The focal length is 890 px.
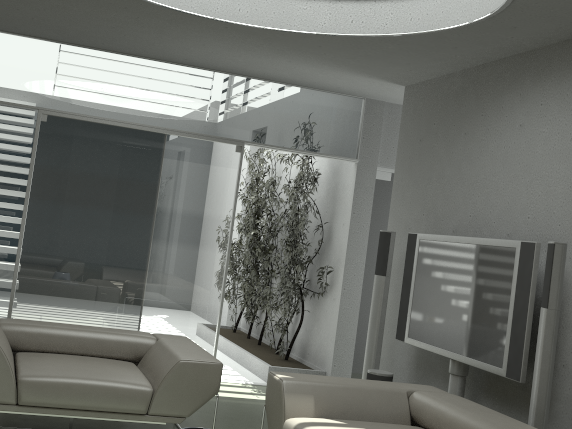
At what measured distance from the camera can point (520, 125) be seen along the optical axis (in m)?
5.68

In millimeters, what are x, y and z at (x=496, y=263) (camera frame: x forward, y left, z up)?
(5322, -1245, -288)

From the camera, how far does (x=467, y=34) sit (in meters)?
5.48

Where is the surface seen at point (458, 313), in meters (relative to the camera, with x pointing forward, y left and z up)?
(5.66, -1.09, -0.62)

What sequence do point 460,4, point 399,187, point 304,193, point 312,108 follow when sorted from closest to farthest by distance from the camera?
1. point 460,4
2. point 399,187
3. point 312,108
4. point 304,193

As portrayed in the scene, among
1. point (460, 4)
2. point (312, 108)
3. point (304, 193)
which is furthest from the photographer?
point (304, 193)

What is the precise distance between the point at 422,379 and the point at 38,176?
347 centimetres

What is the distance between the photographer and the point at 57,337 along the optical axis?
17.7ft

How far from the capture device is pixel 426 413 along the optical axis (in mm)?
4673

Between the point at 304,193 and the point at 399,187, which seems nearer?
the point at 399,187

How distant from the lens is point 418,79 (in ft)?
23.2

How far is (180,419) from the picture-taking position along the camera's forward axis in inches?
193

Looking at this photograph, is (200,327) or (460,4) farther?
(200,327)

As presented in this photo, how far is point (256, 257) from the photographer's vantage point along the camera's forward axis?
9367mm

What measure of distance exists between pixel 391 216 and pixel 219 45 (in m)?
1.99

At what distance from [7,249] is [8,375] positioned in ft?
9.21

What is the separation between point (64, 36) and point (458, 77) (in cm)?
315

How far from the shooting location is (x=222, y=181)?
25.4ft

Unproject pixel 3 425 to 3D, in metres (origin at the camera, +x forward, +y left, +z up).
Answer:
(5.20, 1.66, -1.24)

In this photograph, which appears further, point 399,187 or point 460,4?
point 399,187

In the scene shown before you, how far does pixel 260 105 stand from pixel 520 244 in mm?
3397

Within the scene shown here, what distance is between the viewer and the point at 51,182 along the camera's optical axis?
7.30 metres

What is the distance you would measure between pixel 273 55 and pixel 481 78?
1.61 metres
